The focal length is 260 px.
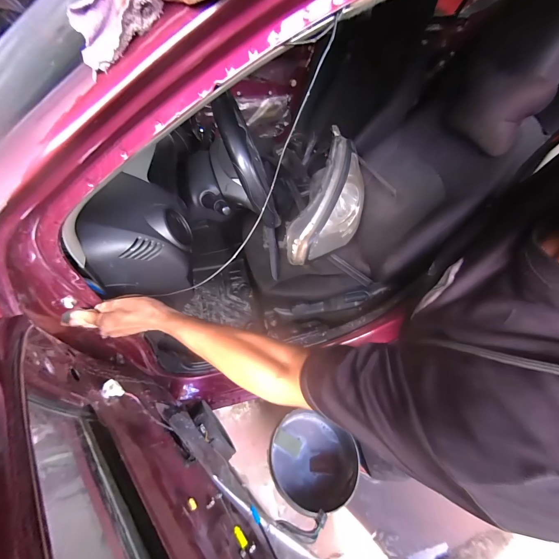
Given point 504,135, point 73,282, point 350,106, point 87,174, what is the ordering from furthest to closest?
point 350,106 > point 504,135 > point 73,282 > point 87,174

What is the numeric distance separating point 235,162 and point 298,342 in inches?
26.53

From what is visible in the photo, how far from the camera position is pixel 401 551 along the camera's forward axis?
940mm

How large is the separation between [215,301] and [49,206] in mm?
878

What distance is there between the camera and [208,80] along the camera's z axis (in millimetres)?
287

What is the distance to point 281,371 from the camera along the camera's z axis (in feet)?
1.149

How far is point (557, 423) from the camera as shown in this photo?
5.25 inches

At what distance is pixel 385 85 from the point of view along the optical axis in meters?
1.465

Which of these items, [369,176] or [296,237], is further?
[369,176]

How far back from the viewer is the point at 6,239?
31.1cm

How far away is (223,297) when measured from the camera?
46.85 inches

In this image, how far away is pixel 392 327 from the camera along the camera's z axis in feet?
3.073

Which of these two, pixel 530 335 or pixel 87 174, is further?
pixel 87 174

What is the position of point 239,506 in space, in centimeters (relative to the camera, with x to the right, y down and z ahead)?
(-6.9, 39.5, 45.3)

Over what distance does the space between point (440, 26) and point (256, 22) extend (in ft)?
5.792

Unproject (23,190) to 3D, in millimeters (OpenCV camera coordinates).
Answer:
(-266, -93, 272)

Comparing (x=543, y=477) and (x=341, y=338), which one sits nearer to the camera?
(x=543, y=477)

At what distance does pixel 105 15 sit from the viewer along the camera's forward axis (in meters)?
0.223

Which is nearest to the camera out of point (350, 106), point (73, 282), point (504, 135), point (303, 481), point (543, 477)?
point (543, 477)

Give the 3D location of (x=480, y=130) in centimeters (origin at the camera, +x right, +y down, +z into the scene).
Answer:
(54.2, -40.1, 69.8)

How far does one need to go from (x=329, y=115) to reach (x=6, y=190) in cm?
168.2

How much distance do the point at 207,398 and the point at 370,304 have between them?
0.743 metres

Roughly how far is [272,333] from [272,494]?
0.640 metres
